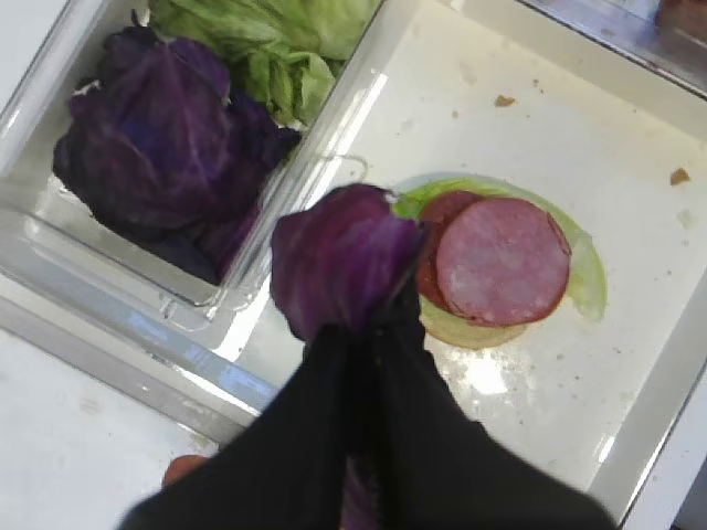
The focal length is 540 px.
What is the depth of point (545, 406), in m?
0.296
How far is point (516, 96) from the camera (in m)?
0.300
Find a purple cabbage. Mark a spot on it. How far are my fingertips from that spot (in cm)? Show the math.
Where the fingertips would meet: pixel (359, 364), depth ~ 12.1 cm
Purple cabbage: pixel (168, 157), depth ~ 26.5 cm
Forward = object depth - fingertip depth = 26.5 - 12.1 = 14.4 cm
Right of the fingertips ~ -9.2 cm
Down from the fingertips ~ -6.8 cm
Straight-line distance = sqrt(forward**2 + right**2 + down**2) = sqrt(14.4**2 + (-9.2)**2 + (-6.8)**2) = 18.4 cm
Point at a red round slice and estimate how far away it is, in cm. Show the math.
Location: (504, 253)
Opposite edges: (436, 262), (569, 262)
Apparent size = 569 - 436 = 133 px
Actual size ~ 6.2 cm
Distance from the camera = focal length * actual size / apparent size = 540 * 6.2 / 133 = 25.2 cm
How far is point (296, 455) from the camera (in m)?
0.069
